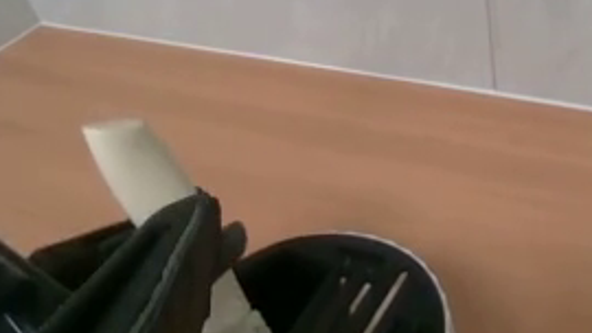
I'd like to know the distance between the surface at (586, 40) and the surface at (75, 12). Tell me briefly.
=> Estimated: 742 millimetres.
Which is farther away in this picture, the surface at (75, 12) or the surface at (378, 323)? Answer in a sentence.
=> The surface at (75, 12) is deeper.
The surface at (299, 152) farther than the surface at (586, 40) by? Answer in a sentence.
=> The surface at (299, 152) is farther by 136 millimetres.
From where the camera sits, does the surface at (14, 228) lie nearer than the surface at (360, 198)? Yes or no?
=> no
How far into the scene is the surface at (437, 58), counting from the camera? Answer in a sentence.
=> That's 782 millimetres.
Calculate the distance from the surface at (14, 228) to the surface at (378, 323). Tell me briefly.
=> About 554 millimetres, straight-line.
